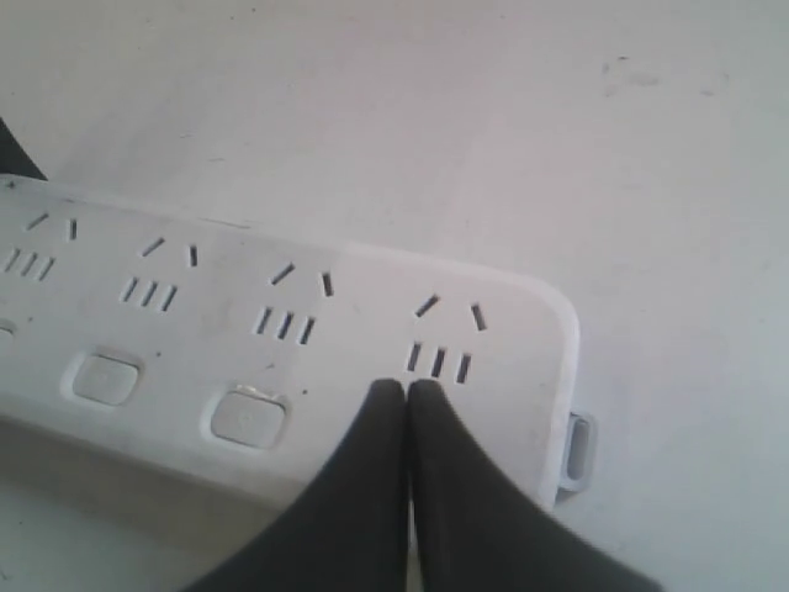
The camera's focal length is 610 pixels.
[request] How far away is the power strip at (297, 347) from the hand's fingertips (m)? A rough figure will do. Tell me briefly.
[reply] Right now, the power strip at (297, 347) is 0.03 m from the gripper tips.
